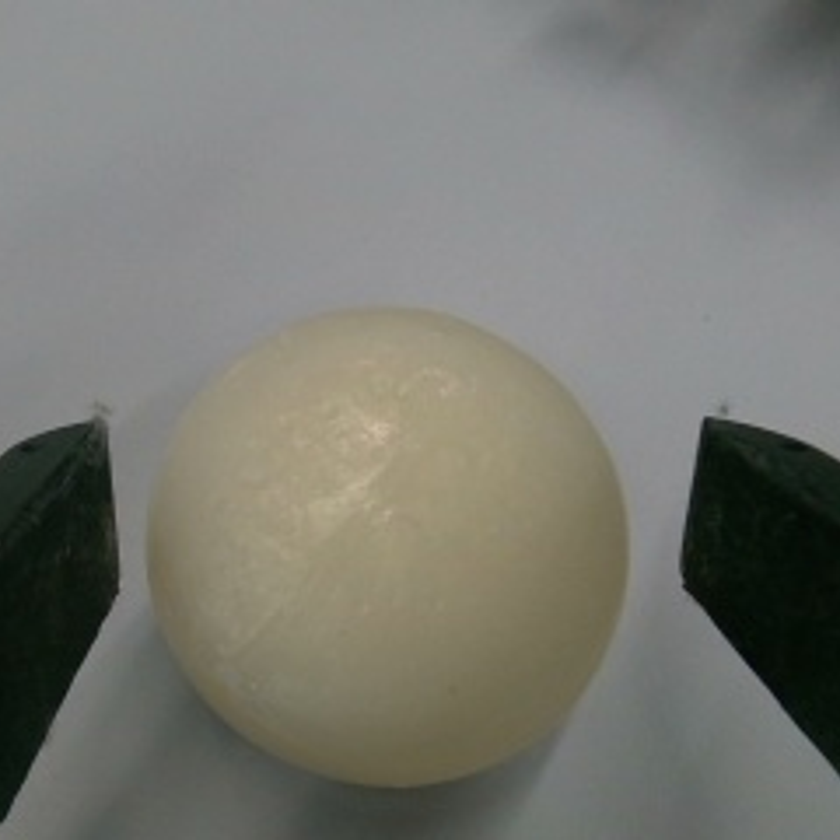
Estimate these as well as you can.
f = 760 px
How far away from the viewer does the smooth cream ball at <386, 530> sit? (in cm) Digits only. 9.5
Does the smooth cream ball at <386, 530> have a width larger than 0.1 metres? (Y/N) N.
